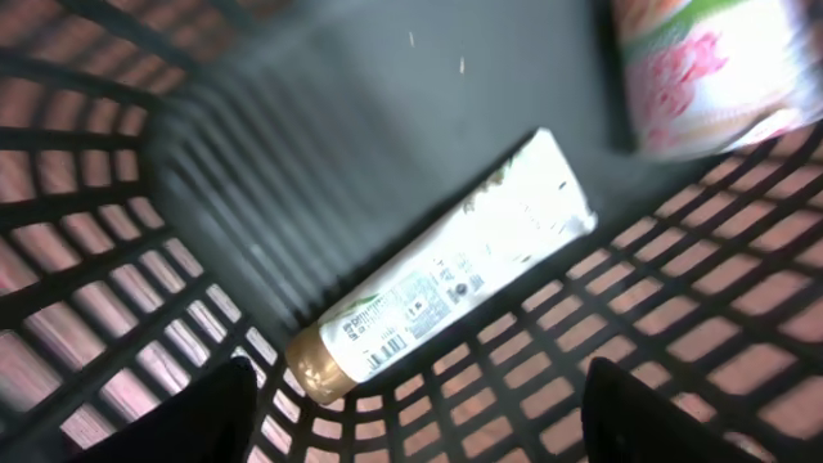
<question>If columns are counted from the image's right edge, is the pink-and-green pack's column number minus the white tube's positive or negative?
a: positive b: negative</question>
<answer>b</answer>
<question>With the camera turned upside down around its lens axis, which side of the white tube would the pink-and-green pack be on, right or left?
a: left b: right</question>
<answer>a</answer>
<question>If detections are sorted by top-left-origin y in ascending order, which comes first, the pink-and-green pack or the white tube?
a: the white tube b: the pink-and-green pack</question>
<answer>b</answer>
